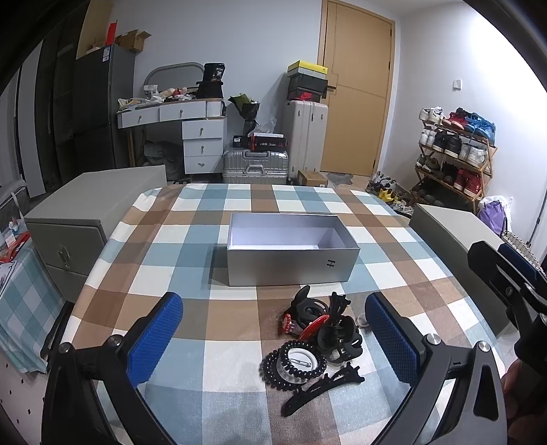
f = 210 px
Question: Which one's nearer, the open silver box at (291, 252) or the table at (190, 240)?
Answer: The open silver box.

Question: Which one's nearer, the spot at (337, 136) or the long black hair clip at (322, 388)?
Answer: The long black hair clip at (322, 388).

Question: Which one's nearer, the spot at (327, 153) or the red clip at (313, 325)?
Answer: The red clip at (313, 325).

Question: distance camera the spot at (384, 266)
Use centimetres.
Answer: 34.7 cm.

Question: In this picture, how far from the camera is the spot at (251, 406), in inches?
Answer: 5.8 in.

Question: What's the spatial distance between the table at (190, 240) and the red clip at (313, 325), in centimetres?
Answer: 26.7 cm.

